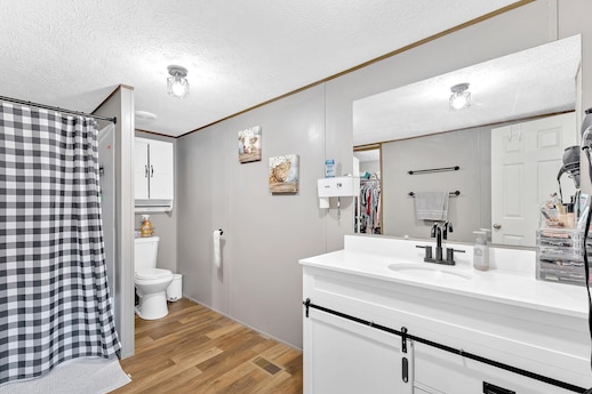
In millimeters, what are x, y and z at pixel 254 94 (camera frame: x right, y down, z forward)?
(-355, -858, 2422)

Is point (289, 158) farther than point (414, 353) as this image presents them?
Yes

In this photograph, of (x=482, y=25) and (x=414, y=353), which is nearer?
(x=414, y=353)

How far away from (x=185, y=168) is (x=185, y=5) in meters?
2.45

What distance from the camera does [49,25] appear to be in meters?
1.49

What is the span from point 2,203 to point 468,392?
108 inches

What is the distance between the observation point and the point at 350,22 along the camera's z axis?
1529 mm

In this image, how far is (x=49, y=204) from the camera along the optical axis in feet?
6.54

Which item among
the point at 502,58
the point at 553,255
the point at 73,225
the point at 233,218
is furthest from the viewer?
the point at 233,218

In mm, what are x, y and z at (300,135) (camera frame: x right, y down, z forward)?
(29, -495, 2333)

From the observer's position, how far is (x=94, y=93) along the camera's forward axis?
2368 mm

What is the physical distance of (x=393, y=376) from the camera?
123 centimetres

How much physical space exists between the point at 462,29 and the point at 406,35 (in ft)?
0.92

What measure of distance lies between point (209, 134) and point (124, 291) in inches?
71.9

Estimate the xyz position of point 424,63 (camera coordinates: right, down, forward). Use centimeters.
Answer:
(75, -78, 171)

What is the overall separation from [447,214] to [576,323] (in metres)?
0.79

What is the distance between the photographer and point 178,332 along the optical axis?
262cm

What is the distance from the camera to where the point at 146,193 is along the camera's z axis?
3.23m

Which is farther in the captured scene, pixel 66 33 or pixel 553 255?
pixel 66 33

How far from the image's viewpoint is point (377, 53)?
1.84 m

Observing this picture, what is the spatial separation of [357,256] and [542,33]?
4.60 feet

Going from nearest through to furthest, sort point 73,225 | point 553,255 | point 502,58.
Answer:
point 553,255, point 502,58, point 73,225

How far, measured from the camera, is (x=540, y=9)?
1.37 metres
